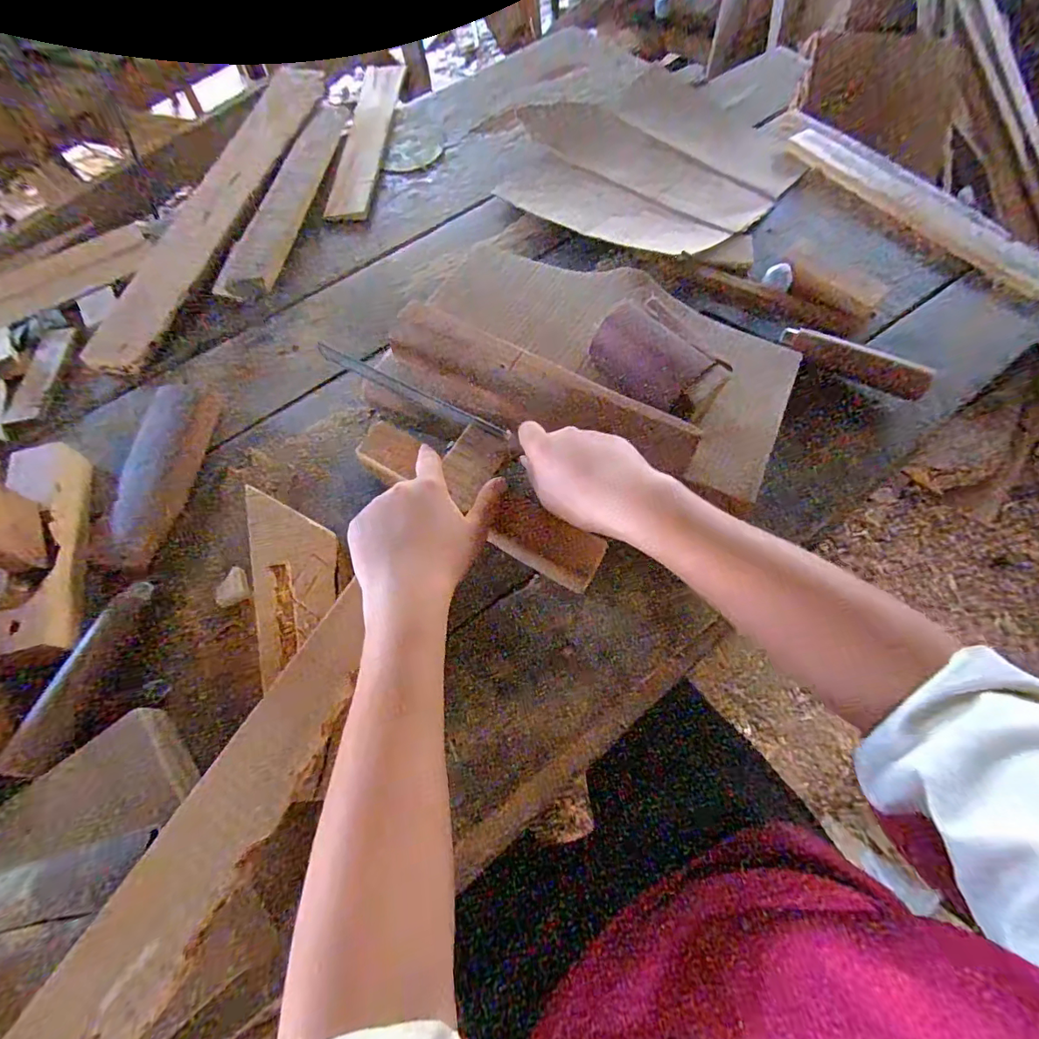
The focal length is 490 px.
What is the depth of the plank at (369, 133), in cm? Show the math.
Edges: (387, 66), (343, 221)
Actual span ≈ 22.6 cm
Apparent span = sqrt((387 - 343)^2 + (221 - 66)^2) = 161 px
Depth = focal length * actual span / apparent span = 490 * 22.6 / 161 = 68.8 cm
